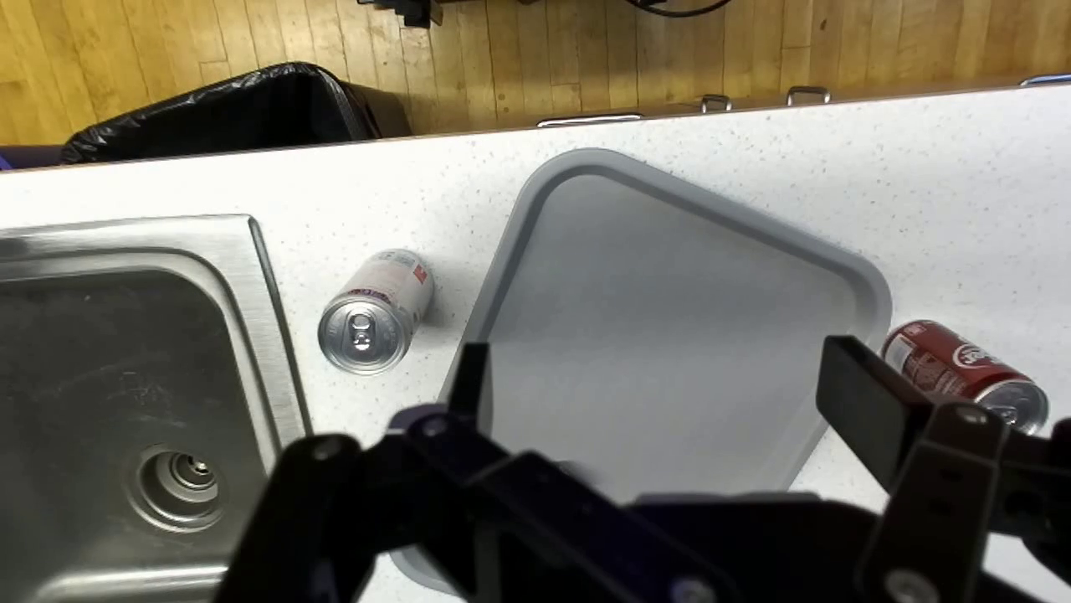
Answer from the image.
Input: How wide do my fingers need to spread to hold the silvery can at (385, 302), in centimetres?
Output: 5.3 cm.
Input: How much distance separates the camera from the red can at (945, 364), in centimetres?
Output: 42.9 cm.
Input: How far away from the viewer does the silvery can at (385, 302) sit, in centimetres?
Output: 37.2 cm.
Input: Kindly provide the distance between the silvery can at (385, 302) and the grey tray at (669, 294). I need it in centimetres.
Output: 22.2 cm.
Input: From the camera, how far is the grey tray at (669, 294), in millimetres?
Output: 477 mm.
